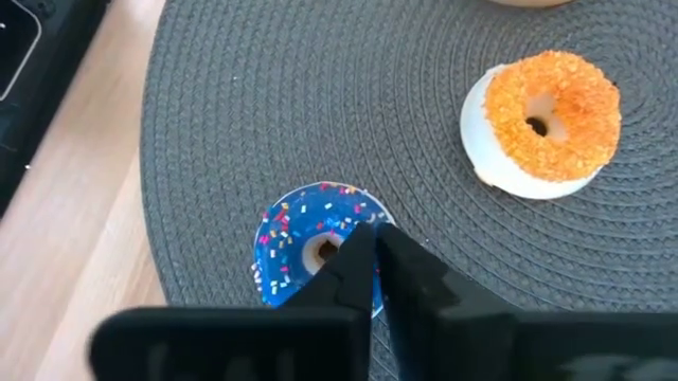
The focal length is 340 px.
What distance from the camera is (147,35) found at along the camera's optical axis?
6.15 inches

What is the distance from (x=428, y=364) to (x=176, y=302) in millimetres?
102

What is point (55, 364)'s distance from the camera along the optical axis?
12.8cm

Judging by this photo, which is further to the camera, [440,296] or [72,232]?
[72,232]

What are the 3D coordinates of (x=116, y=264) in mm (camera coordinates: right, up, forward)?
(-87, -29, 134)

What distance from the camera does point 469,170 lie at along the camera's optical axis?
0.129m

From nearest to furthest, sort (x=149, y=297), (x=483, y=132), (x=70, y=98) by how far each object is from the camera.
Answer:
(x=483, y=132) → (x=149, y=297) → (x=70, y=98)

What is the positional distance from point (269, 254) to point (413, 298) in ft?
0.171

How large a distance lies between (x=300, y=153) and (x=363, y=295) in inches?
3.18

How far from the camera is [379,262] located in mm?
96

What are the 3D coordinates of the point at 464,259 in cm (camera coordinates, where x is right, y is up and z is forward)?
(4.5, -2.5, 12.2)

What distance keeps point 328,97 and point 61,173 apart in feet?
0.386

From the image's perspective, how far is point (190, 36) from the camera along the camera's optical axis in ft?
0.502

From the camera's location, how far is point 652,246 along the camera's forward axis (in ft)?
0.386

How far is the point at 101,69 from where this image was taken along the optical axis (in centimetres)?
15.5

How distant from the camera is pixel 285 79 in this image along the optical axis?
14.5 centimetres

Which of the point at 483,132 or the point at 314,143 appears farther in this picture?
the point at 314,143

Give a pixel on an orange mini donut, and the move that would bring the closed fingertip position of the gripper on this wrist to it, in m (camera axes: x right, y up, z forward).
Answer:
[546, 121], offset (0.054, 0.040, -0.002)
